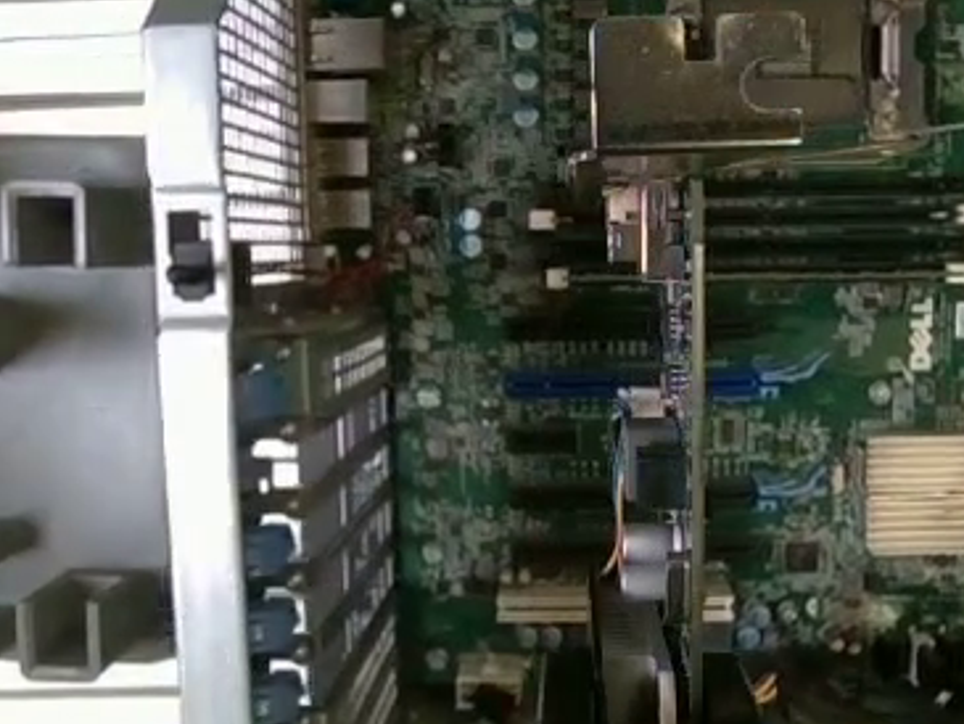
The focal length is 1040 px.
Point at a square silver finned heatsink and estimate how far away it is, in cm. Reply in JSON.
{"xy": [930, 495], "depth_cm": 37.4}
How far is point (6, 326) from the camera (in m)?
0.399
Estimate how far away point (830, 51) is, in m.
0.362
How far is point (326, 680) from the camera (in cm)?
29.2
